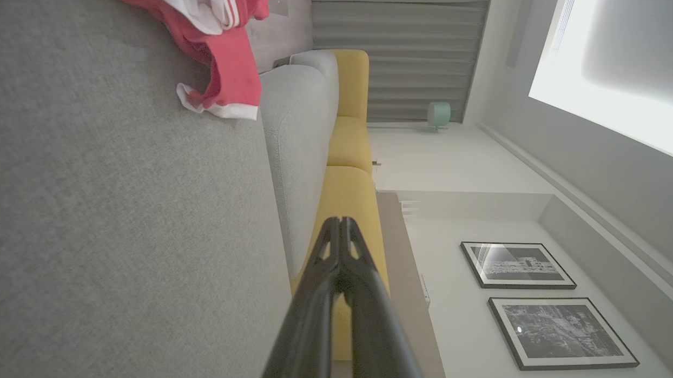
The spot at (x=248, y=318) is at a depth of 0.31m.
The spot at (x=98, y=153) is at a depth of 0.13m.
Measured in 3D, the distance from the spot at (x=385, y=185) to the spot at (x=576, y=264) is 1.53m.
The camera is separated from the spot at (x=477, y=137) by 3.34m.
Depth-wise, of the spot at (x=88, y=191) and the spot at (x=576, y=264), the nearer is the spot at (x=88, y=191).
The estimated depth of the spot at (x=385, y=185) from the camera is 2.27m.
